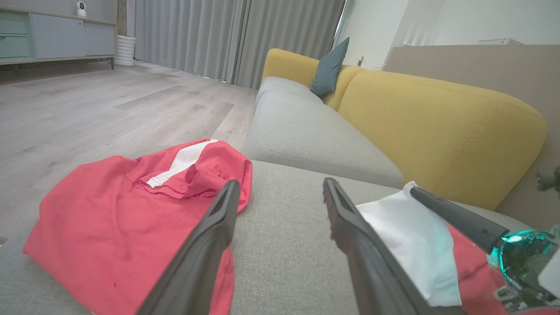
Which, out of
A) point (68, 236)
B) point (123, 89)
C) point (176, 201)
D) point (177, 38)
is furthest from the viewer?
point (177, 38)

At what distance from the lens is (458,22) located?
138.6 cm

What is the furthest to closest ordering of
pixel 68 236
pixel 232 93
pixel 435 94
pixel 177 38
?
pixel 177 38
pixel 232 93
pixel 435 94
pixel 68 236

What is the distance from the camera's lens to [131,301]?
0.178 m

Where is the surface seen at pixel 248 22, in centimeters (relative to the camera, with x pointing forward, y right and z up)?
(319.9, -47.8, 219.8)

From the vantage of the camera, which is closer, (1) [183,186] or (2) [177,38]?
(1) [183,186]

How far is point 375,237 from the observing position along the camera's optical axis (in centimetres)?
7.1

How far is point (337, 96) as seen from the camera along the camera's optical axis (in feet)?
5.669

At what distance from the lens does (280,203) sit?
345 mm

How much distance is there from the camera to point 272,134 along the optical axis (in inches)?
28.88

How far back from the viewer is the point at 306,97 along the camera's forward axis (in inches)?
65.05

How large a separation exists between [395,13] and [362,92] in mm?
973

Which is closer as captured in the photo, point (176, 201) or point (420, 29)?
point (176, 201)

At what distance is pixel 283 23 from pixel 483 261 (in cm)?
377.0

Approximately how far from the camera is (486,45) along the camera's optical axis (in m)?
0.901

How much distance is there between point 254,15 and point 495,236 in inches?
151.41

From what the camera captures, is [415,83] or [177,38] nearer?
[415,83]

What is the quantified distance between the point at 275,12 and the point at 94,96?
2746 mm

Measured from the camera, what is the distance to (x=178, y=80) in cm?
271.8

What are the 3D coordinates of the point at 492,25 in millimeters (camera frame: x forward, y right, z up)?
(1143, 1221, 820)

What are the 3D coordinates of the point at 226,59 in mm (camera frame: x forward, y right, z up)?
(3384, -858, 1728)

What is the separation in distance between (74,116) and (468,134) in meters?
1.889

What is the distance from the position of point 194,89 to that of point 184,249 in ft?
9.039
